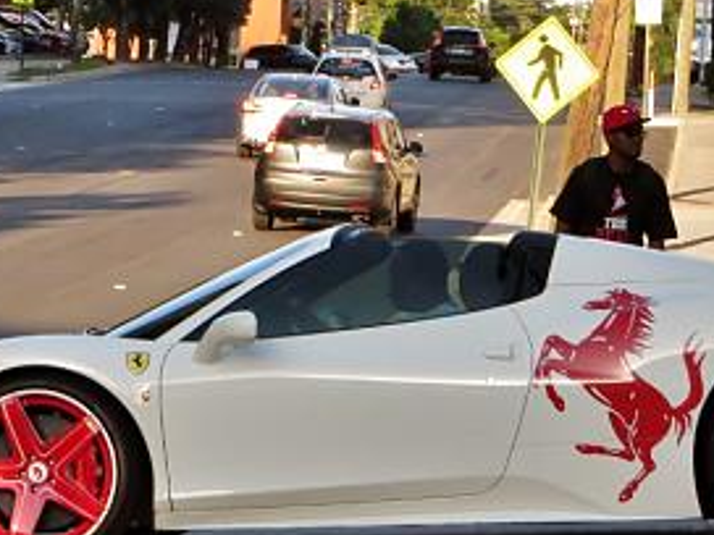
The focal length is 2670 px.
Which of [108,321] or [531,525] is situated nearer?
[531,525]

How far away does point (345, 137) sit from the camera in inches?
1258

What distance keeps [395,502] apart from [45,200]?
2650 centimetres

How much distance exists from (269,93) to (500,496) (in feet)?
112

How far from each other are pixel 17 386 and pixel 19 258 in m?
17.4

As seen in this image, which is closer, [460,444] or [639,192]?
[460,444]

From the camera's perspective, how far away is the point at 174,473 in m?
9.84

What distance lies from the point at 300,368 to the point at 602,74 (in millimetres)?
19346

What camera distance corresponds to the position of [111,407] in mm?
9871

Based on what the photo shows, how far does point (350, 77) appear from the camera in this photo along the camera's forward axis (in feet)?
193

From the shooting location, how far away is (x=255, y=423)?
9.83 m

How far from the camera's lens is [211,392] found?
983cm

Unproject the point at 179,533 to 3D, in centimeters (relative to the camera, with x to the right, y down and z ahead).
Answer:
(-72, 108, 1079)

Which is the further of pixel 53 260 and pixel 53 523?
pixel 53 260

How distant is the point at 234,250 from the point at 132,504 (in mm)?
19841

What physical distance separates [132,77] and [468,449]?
2658 inches

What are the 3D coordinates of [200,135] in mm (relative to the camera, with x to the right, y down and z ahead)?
(-2987, -2535, 50989)

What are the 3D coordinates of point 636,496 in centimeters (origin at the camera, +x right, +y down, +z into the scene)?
(102, 84, 981)

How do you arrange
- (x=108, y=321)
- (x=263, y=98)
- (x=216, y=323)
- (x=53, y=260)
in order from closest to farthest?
1. (x=216, y=323)
2. (x=108, y=321)
3. (x=53, y=260)
4. (x=263, y=98)

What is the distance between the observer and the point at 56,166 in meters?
42.8

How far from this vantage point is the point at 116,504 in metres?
9.81

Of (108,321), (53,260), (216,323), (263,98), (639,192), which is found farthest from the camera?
(263,98)

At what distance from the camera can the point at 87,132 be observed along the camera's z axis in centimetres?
5074
